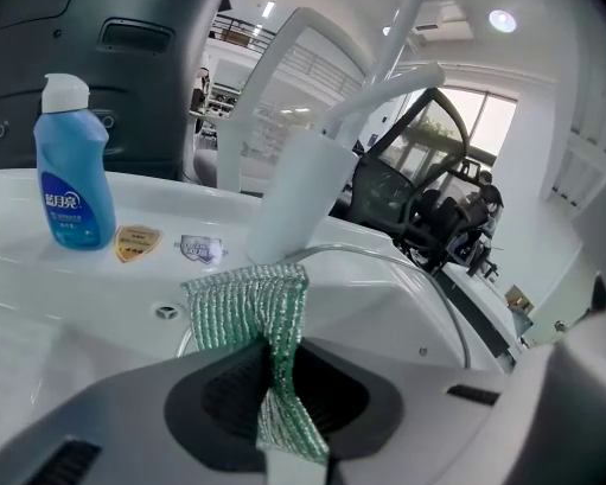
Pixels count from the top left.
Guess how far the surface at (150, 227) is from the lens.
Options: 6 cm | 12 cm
12 cm
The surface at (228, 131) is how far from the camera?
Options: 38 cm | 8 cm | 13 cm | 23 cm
38 cm
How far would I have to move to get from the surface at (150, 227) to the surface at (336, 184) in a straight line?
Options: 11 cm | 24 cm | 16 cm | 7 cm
16 cm
